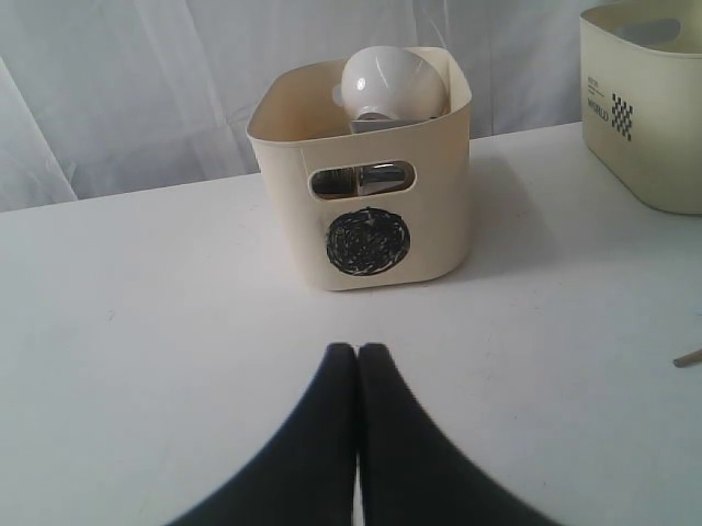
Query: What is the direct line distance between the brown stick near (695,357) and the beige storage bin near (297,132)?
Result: 40.7 cm.
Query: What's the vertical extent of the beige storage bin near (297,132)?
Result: 14.3 cm.
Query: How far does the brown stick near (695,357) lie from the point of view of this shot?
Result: 34.0 cm.
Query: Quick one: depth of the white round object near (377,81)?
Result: 51.3 cm.
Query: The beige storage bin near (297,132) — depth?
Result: 57.8 cm.
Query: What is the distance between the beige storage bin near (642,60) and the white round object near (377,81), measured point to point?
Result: 22.2 cm.
